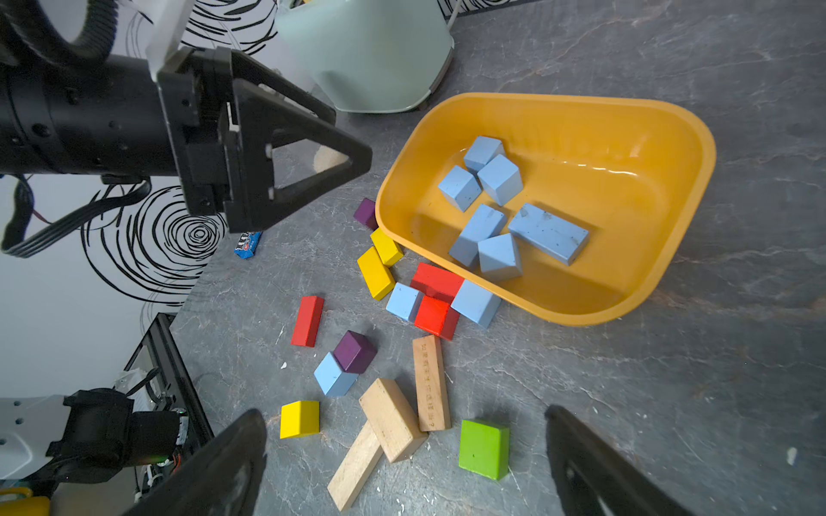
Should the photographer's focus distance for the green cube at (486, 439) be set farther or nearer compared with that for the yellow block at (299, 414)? nearer
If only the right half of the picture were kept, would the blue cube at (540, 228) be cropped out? no
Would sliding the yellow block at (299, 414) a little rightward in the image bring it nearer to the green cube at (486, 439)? yes
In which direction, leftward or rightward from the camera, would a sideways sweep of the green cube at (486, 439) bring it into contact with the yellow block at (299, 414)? leftward
